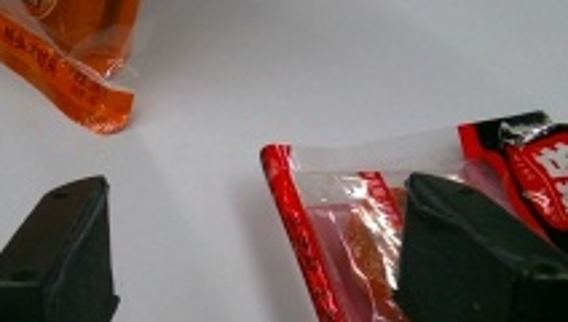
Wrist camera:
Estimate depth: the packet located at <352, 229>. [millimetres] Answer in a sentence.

By my estimate, the packet located at <352, 229> is 203 mm from the camera.

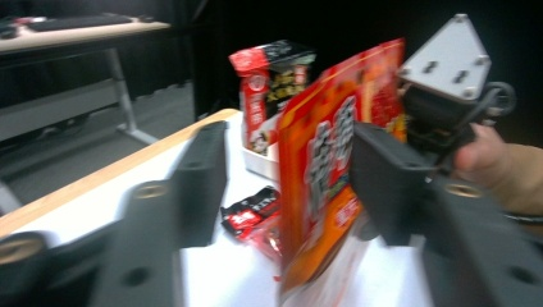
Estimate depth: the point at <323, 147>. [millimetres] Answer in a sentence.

By my estimate, the point at <323, 147> is 118 mm from the camera.

